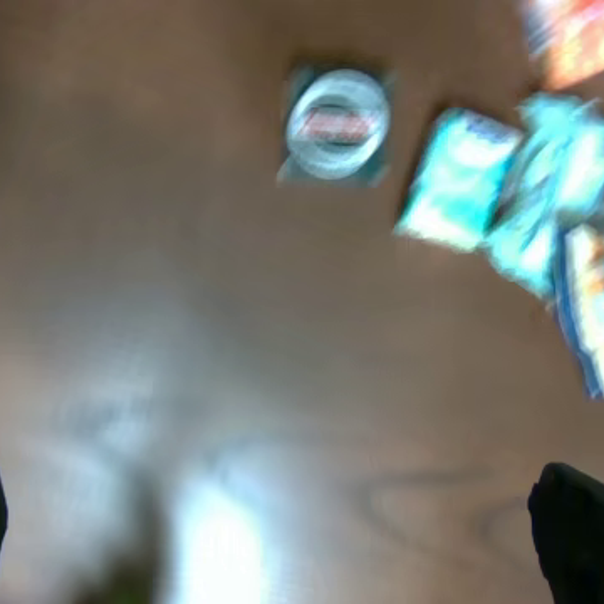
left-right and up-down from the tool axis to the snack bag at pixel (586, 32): right by 8 in, up by 3 in
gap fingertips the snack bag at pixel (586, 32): 15 in
